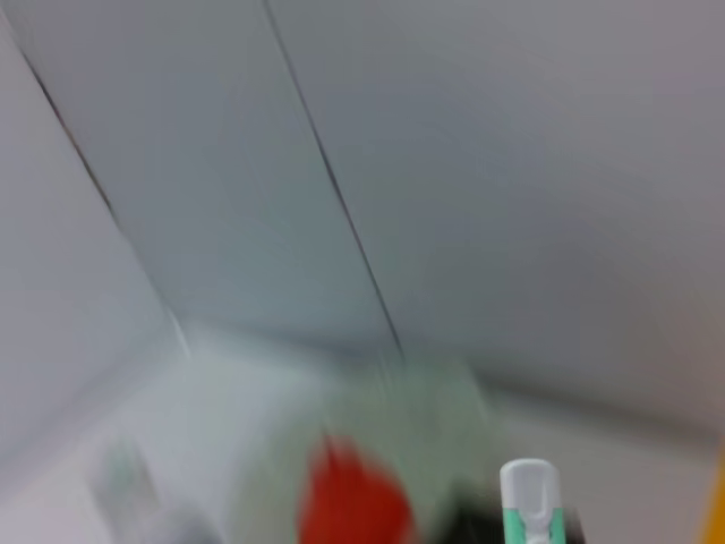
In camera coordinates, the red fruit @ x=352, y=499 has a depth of 47 centimeters.
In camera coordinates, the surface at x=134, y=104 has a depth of 74 centimeters.
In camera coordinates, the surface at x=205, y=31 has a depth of 62 centimeters.
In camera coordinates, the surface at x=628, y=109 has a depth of 42 centimeters.
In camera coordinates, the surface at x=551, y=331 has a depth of 56 centimeters.
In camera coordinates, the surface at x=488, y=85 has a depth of 47 centimeters.
